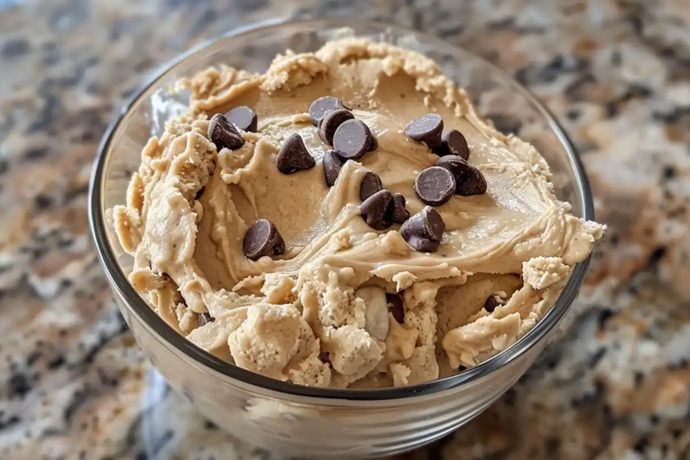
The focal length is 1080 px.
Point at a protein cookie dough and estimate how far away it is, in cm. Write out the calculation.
Pixel: (337, 249)
Edges: (127, 197), (589, 249)
Apparent size = √((589 - 127)² + (249 - 197)²) = 465 px
True size ≈ 10.8 cm
Distance = focal length · true size / apparent size = 1080 · 10.8 / 465 = 25.1 cm
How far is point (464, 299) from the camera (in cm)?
24.7
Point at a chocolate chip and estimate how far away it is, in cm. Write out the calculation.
Pixel: (463, 176)
Edges: (441, 156), (483, 192)
Apparent size = √((483 - 441)² + (192 - 156)²) = 55 px
True size ≈ 1.3 cm
Distance = focal length · true size / apparent size = 1080 · 1.3 / 55 = 25.5 cm
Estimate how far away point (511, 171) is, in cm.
27.1
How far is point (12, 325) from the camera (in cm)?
30.2
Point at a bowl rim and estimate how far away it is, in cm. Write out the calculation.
Pixel: (302, 390)
Edges: (88, 214), (582, 276)
Apparent size = √((582 - 88)² + (276 - 214)²) = 498 px
True size ≈ 11.0 cm
Distance = focal length · true size / apparent size = 1080 · 11.0 / 498 = 23.9 cm
